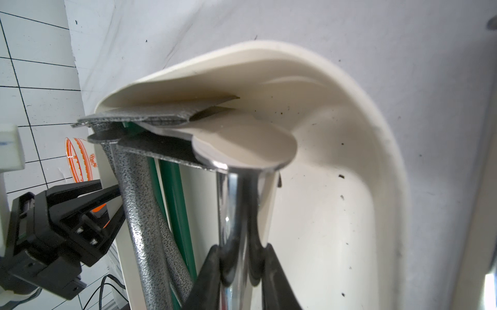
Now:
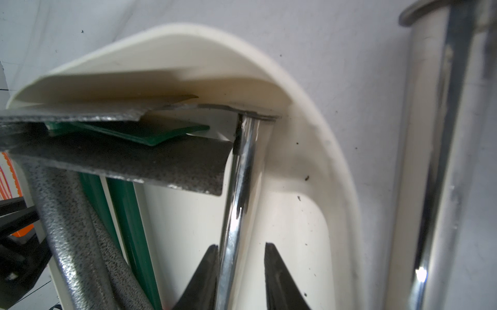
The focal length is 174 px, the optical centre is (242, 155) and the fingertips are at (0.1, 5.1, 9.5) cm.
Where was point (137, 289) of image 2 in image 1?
[182, 267]
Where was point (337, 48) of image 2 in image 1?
[405, 53]
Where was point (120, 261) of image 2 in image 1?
[170, 239]
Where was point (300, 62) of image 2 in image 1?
[361, 67]
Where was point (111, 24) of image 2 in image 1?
[173, 34]
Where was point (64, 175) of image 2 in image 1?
[141, 164]
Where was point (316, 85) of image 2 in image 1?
[377, 90]
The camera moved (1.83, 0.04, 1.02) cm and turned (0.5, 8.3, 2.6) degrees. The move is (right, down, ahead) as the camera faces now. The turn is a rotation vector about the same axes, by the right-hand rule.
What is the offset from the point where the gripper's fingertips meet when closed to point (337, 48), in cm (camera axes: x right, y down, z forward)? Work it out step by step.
In image 1: (405, 53)
Lens distortion: small
Without the rotation = (405, 53) rotated by (-0.5, -8.3, -2.6) degrees = (358, 60)
Disparity in x = 358 − 337 = 21 px
Pixels from centre = 358 − 242 = 116 px
Depth = (focal length × move right − pixels from centre × move ahead) ÷ disparity = (174 × 1.83 − 116 × 1.02) ÷ 21 = (318.42 − 118.32) ÷ 21 = 200.1 ÷ 21 = 9.5 cm
Right of the camera ≈ 5.2 cm
Down from the camera ≈ -5.5 cm
Offset = (right, down, depth) − fingertips = (5.2, -5.5, 9.5) − (0.1, 5.1, 9.5) = (5.1, -10.6, 0.0) cm
Between the fingers? no
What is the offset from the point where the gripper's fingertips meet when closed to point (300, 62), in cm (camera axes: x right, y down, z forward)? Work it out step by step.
In image 1: (361, 67)
Lens distortion: small
Without the rotation = (361, 67) rotated by (-0.5, -8.3, -2.6) degrees = (323, 71)
Disparity in x = 323 − 300 = 23 px
Pixels from centre = 323 − 242 = 81 px
Depth = (focal length × move right − pixels from centre × move ahead) ÷ disparity = (174 × 1.83 − 81 × 1.02) ÷ 23 = (318.42 − 82.62) ÷ 23 = 235.8 ÷ 23 = 10.3 cm
Right of the camera ≈ 3.4 cm
Down from the camera ≈ -5.2 cm
Offset = (right, down, depth) − fingertips = (3.4, -5.2, 10.3) − (0.1, 5.1, 9.5) = (3.3, -10.3, 0.8) cm
Between the fingers? no
